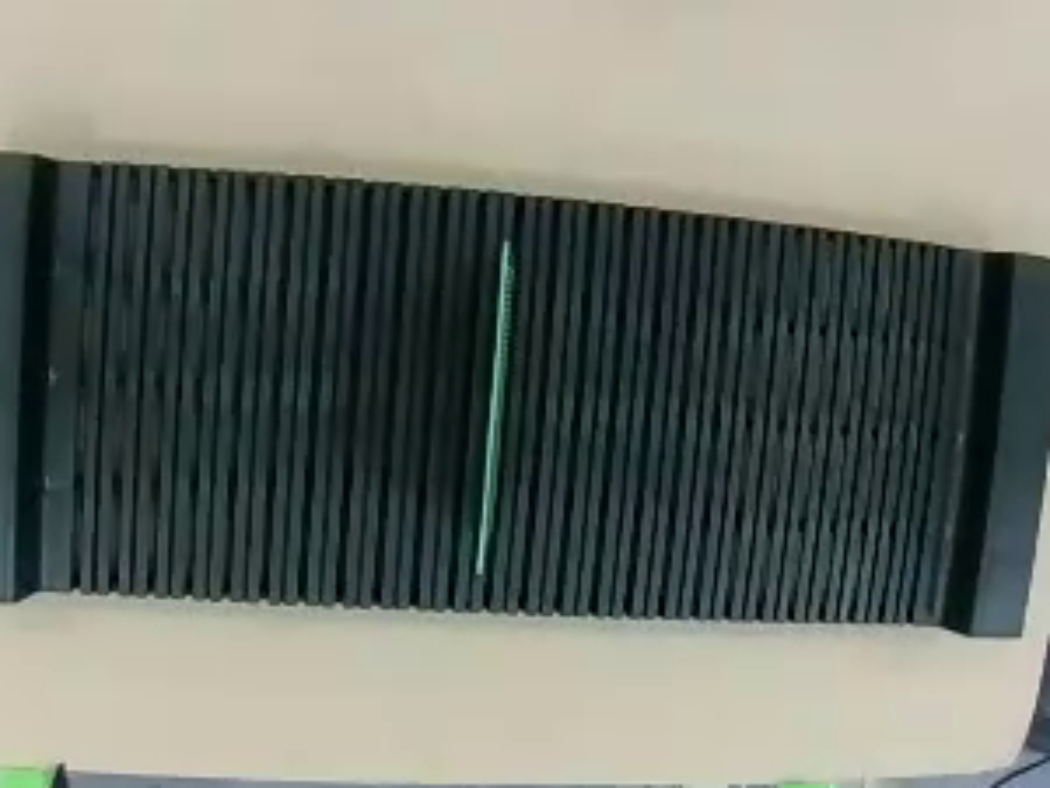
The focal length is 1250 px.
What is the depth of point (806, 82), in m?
0.539
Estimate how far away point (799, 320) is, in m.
0.531
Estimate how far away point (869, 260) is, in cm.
53.1
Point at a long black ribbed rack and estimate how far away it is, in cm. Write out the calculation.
Position in the image: (239, 386)
Edge pixels: (491, 612), (512, 199)
Span in pixels = sqrt((512 - 491)^2 + (612 - 199)^2) = 414 px
Physical span: about 17.5 cm
Depth = focal length * physical span / span in pixels = 1250 * 17.5 / 414 = 52.8 cm
